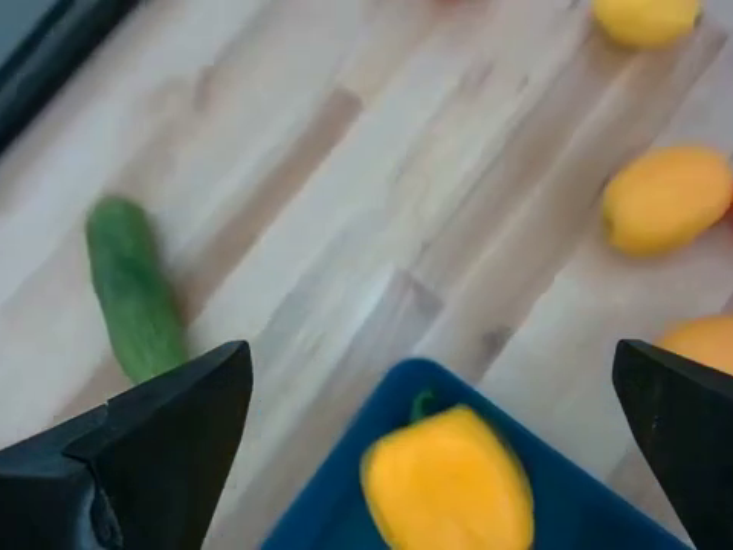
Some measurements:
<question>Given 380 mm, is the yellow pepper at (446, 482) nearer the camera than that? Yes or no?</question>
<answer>Yes.</answer>
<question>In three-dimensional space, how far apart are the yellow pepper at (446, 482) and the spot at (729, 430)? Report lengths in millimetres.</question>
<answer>Close to 164 mm.</answer>
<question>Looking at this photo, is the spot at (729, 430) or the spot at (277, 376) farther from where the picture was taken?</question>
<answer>The spot at (277, 376) is more distant.</answer>
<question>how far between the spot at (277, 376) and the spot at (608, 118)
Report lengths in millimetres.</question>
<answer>I get 278 mm.</answer>
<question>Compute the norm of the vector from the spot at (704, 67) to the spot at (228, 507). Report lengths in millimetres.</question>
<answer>Straight line: 422 mm.</answer>
